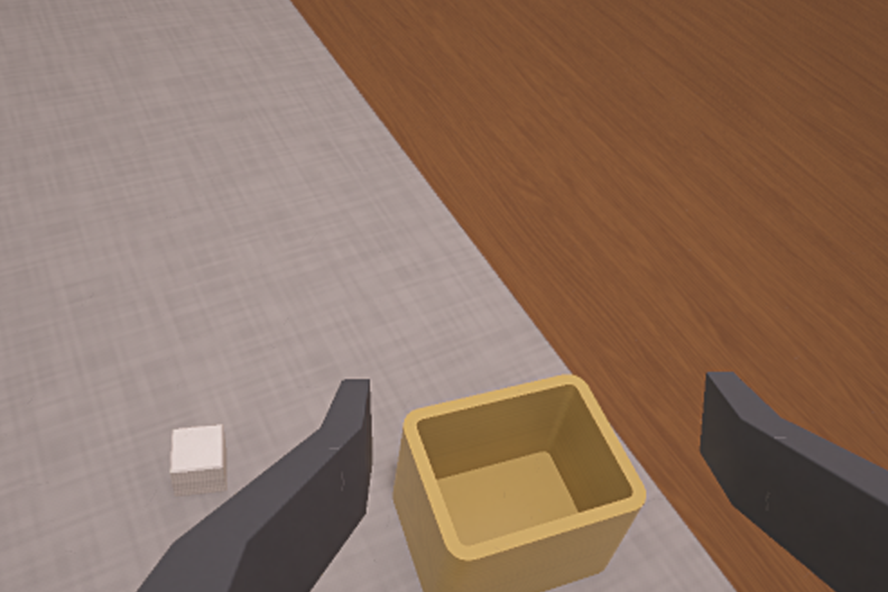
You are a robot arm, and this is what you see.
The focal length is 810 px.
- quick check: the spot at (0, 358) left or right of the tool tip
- Left
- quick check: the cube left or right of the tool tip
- Left
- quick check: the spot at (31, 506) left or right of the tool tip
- Left
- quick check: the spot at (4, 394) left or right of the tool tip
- Left
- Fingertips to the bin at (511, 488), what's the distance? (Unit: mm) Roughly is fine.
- About 313 mm
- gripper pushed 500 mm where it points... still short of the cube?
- No
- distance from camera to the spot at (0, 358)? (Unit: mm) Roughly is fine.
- About 490 mm
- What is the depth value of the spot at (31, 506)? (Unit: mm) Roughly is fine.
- About 428 mm
